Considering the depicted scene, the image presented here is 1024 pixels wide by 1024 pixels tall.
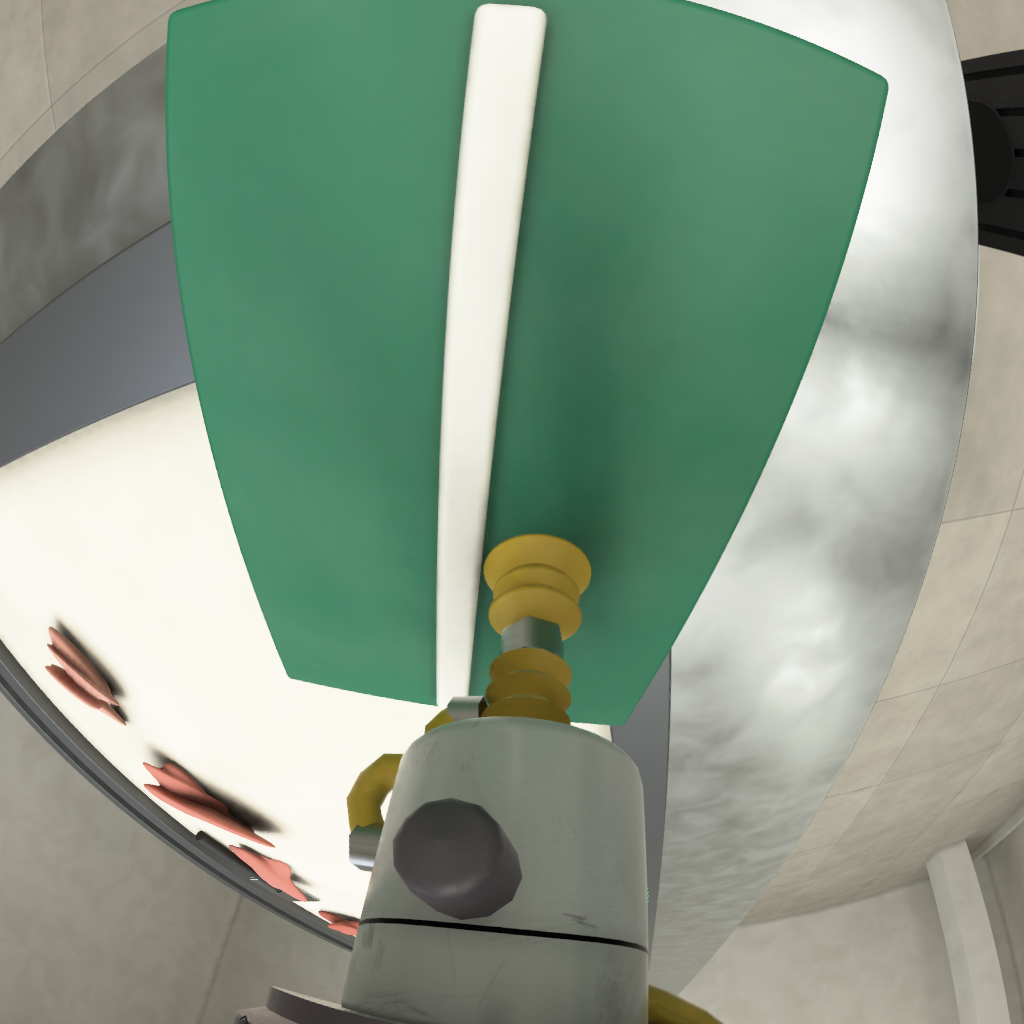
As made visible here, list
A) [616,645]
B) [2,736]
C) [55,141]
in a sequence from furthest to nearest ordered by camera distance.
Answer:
1. [2,736]
2. [55,141]
3. [616,645]

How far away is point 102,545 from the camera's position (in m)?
0.313

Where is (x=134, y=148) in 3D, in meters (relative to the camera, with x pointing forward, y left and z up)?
(0.194, 0.219, 0.211)

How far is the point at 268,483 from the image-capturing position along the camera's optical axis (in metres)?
0.109

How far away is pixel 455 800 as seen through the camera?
0.048 metres

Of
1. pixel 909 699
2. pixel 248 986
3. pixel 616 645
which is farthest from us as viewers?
pixel 248 986

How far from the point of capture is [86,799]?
3.337 meters

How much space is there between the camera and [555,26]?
51 millimetres

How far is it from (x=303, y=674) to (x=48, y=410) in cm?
22.1

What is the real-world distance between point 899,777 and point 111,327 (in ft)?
10.995

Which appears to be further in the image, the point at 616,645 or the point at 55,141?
the point at 55,141

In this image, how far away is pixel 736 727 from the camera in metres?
0.404

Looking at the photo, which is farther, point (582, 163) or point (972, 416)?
point (972, 416)

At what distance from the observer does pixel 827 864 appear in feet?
9.190

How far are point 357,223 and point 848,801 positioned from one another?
330.3 cm

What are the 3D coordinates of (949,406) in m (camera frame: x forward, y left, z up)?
(0.232, -0.263, 0.063)

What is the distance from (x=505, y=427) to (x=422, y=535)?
34mm

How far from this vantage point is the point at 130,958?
2948 mm

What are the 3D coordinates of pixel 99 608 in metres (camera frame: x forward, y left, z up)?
(0.359, 0.368, -0.086)

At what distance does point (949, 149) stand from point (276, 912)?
6.283 ft

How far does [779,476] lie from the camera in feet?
0.895

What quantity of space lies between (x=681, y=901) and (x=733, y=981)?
16.693ft

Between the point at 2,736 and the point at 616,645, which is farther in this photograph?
the point at 2,736
